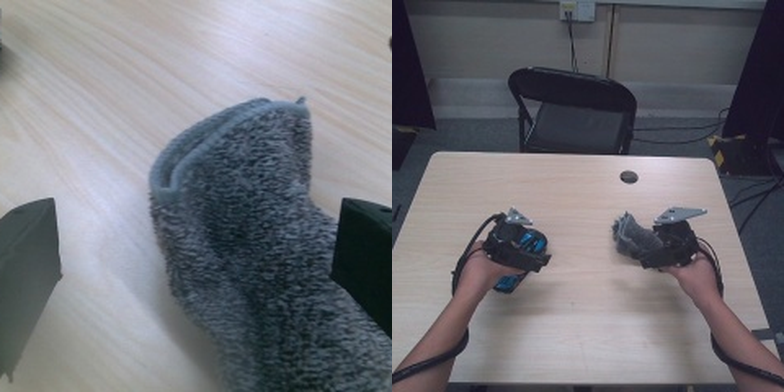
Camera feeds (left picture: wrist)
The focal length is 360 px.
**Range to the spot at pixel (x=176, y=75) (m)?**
0.250 metres

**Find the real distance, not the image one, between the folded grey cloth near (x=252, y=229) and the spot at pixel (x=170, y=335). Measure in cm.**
6.3 centimetres

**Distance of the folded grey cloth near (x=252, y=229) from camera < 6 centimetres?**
No

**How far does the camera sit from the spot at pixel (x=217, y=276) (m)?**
0.145 metres

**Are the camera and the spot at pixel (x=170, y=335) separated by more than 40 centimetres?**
No

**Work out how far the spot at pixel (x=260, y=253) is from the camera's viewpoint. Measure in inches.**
5.3 inches

